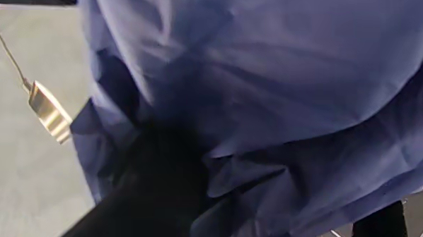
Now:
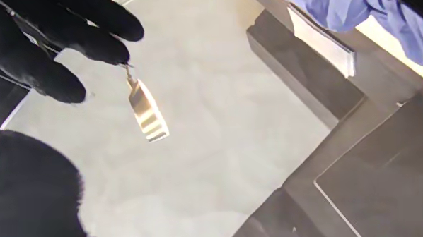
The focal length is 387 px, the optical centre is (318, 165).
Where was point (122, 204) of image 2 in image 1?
[44, 213]
